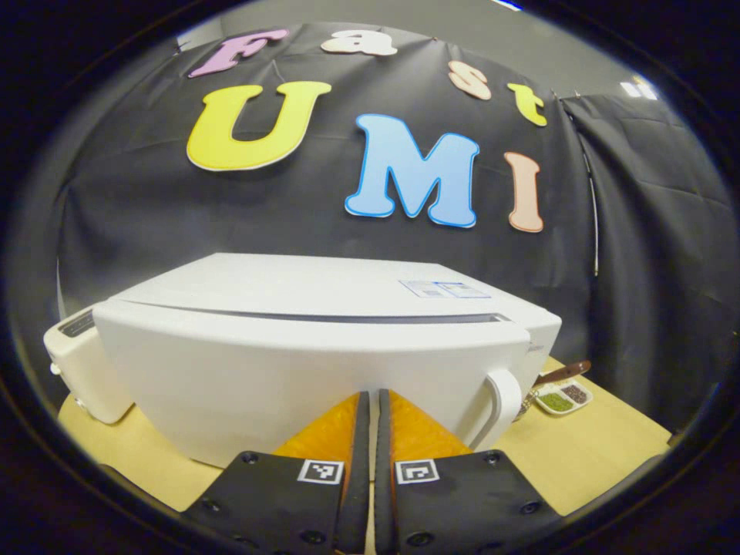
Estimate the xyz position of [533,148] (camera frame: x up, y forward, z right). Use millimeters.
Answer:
(578, 674, 634)

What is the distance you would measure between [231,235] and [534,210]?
921mm

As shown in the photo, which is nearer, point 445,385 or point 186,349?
point 186,349

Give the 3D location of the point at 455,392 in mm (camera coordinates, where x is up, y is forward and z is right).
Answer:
(-91, 146, 59)

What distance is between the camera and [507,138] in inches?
24.92

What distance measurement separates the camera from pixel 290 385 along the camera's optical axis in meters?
0.131

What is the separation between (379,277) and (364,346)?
0.571ft

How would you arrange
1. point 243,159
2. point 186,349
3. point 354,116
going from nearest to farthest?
1. point 186,349
2. point 243,159
3. point 354,116

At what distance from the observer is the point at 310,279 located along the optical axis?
0.260 meters

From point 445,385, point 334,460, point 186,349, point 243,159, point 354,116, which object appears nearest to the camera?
point 334,460

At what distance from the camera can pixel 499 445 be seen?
0.901ft

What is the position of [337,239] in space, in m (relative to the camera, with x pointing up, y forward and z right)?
(0.099, 0.553, -0.075)

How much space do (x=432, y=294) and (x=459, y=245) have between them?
1.469 feet

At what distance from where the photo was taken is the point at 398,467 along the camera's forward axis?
0.062 m

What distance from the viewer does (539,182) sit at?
2.273 feet

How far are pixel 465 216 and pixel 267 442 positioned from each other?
68.5cm

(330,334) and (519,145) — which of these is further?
(519,145)

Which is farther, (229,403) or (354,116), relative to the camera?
(354,116)

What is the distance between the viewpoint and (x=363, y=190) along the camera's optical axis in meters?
0.543

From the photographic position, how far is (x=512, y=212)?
2.194 feet

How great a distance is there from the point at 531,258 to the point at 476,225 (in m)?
0.267

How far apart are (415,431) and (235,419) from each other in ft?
0.442

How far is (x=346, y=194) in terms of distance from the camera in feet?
1.758
